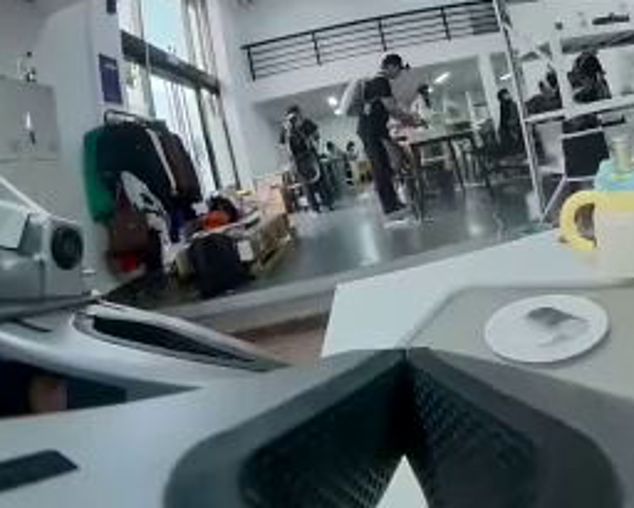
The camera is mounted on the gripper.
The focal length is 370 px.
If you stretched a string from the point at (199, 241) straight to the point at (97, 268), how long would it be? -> 0.87 m
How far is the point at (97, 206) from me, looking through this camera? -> 2.78 m
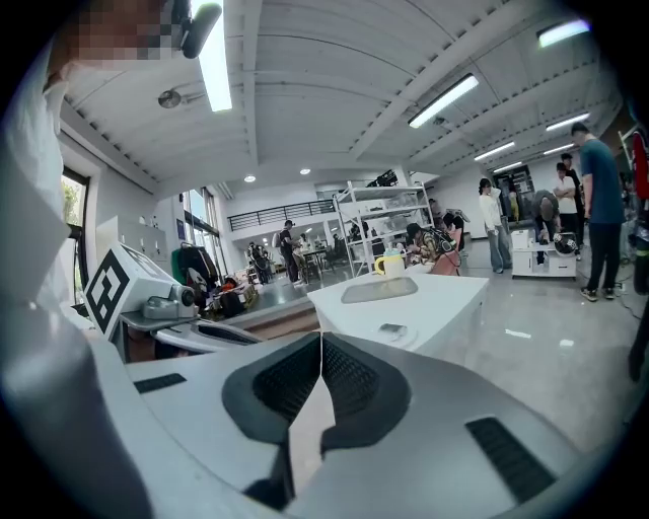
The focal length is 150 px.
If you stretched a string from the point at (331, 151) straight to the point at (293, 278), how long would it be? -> 3.06 m
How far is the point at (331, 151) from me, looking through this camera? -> 2.65 m
